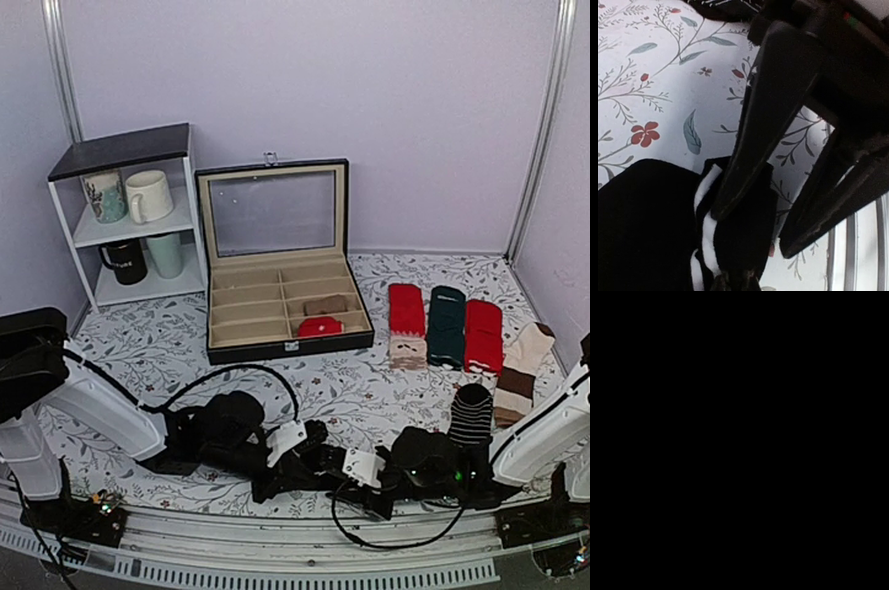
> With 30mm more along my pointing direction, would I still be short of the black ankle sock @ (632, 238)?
No
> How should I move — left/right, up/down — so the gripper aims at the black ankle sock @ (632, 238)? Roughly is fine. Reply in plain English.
Needs 48mm to the left and 13mm up to point at the black ankle sock @ (632, 238).
